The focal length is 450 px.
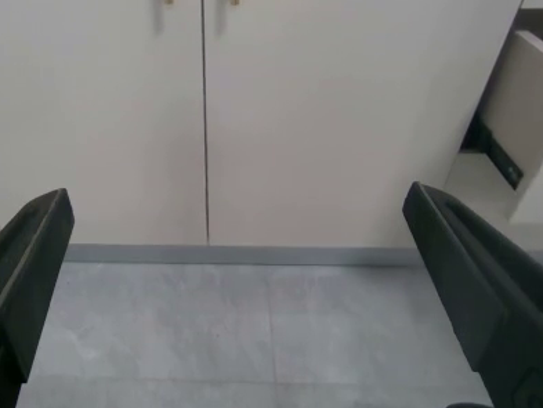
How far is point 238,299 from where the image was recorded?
2.873 feet

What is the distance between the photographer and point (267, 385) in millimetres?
748

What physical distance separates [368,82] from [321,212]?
24.3cm

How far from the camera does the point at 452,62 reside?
62.6 cm

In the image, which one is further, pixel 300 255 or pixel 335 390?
pixel 300 255

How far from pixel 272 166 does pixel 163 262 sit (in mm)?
361

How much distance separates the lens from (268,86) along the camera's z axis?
0.619 meters

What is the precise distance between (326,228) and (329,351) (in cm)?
21.7

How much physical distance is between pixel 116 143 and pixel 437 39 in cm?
45.2

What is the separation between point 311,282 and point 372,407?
0.849 feet

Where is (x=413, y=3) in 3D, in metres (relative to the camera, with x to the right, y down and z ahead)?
(0.164, -0.236, 0.568)

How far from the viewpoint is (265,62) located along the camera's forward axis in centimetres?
59.7

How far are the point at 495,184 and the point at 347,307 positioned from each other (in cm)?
32.9

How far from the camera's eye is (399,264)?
97.6 centimetres

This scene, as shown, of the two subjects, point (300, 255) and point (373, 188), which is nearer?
point (373, 188)

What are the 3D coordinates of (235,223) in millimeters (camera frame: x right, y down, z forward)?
(-66, 35, 794)

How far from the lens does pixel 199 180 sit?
0.720 meters

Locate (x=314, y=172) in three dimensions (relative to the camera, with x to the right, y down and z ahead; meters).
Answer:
(0.063, -0.049, 0.729)

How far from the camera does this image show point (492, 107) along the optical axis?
2.193ft

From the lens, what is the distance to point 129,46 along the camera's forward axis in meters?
0.558
